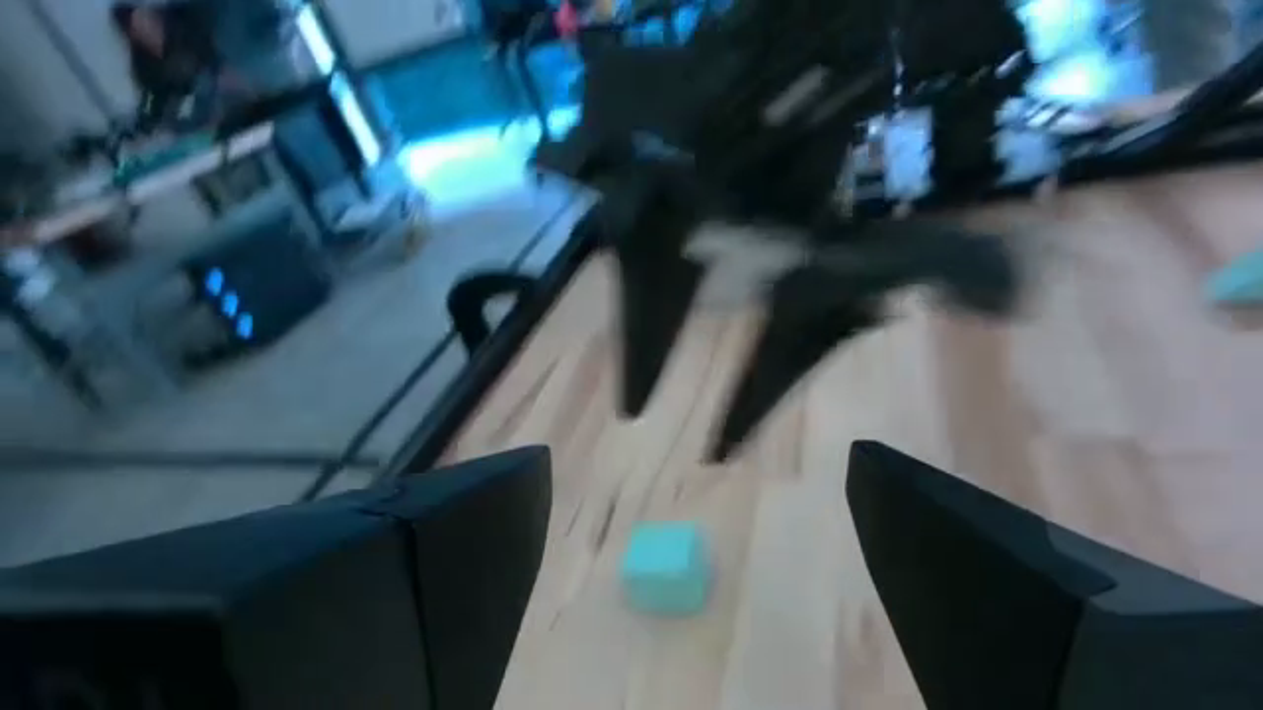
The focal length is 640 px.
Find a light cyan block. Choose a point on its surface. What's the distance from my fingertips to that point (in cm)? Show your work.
Where the fingertips would meet: pixel (697, 473), depth ≈ 11.0 cm
Light cyan block: pixel (664, 572), depth ≈ 27.6 cm
Ahead = object depth - fingertip depth = 27.6 - 11.0 = 16.6 cm
Right of the fingertips ≈ 0.1 cm
Down from the fingertips ≈ 7.2 cm
Distance = sqrt(ahead^2 + right^2 + down^2) = sqrt(16.6^2 + 0.1^2 + 7.2^2) = 18.1 cm
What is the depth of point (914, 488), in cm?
8.4
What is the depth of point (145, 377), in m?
2.794
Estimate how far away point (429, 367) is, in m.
2.378
